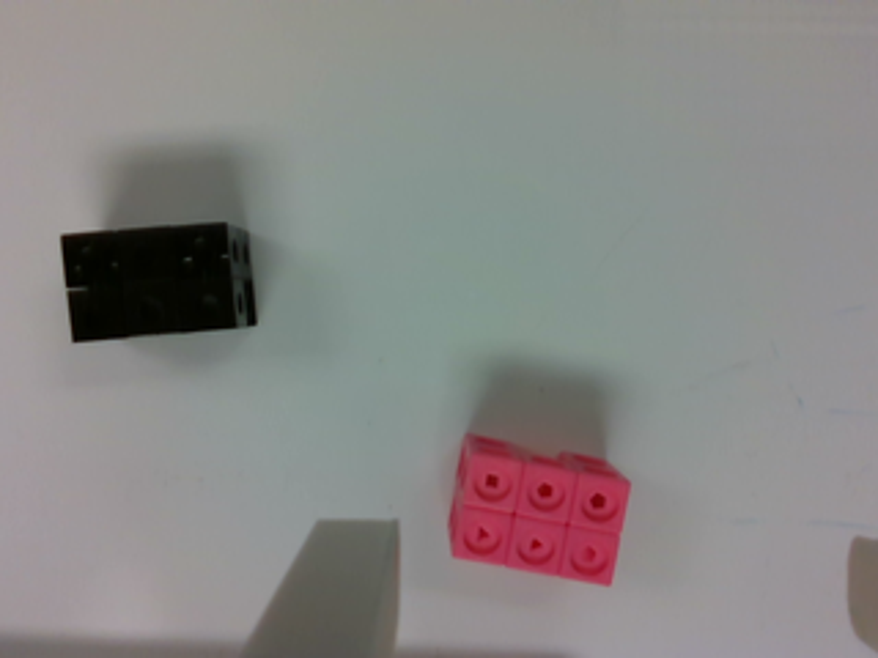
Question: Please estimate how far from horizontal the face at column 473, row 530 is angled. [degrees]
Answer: 6

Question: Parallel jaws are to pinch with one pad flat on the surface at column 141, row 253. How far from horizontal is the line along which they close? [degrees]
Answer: 88

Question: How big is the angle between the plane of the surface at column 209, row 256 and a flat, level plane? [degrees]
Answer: 6

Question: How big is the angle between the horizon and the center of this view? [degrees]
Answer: 86

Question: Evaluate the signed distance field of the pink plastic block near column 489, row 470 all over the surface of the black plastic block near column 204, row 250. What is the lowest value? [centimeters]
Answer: 10.2

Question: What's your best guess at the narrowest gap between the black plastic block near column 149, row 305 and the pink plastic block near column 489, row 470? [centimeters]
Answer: 11.2

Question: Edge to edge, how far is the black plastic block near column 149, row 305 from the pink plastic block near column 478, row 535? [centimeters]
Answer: 11.8

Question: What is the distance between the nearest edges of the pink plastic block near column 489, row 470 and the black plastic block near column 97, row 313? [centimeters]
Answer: 12.8

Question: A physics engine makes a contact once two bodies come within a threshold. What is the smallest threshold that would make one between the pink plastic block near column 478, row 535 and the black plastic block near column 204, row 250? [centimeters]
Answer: 11.4

